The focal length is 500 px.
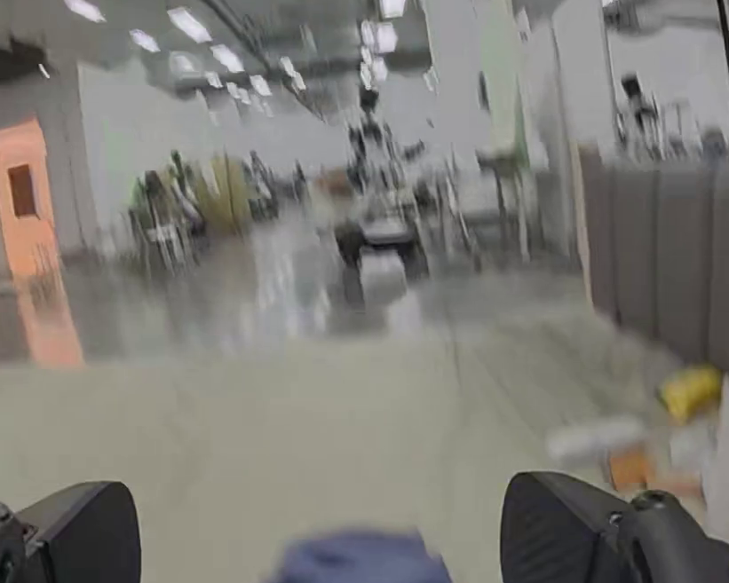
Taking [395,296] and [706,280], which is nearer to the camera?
[706,280]

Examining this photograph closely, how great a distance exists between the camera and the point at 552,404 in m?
0.783

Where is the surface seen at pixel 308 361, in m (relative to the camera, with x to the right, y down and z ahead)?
(-0.123, 0.157, 1.112)

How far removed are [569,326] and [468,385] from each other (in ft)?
1.125

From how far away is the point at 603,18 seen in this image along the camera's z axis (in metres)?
2.289

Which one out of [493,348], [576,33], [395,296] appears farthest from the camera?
[395,296]

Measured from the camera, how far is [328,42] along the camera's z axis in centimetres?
738.3

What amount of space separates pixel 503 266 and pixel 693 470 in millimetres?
3489

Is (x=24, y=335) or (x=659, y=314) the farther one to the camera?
(x=24, y=335)

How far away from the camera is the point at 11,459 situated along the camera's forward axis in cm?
72.3

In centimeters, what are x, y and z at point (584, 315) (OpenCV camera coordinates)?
(52.9, 6.2, 114.5)

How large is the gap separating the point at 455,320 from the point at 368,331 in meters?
0.485

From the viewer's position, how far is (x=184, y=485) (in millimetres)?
667

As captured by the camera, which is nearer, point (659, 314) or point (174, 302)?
point (659, 314)

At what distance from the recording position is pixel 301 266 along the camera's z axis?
4.949m

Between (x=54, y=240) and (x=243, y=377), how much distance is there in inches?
278.56

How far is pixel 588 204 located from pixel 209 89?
7.364 m

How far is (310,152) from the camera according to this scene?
7357mm

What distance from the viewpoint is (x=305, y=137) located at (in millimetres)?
7261

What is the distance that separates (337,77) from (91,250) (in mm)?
4660

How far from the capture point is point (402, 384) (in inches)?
37.12

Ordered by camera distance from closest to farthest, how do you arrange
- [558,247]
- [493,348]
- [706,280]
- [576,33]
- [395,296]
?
[706,280]
[493,348]
[576,33]
[395,296]
[558,247]

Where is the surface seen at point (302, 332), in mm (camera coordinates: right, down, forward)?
(-369, 246, 2998)
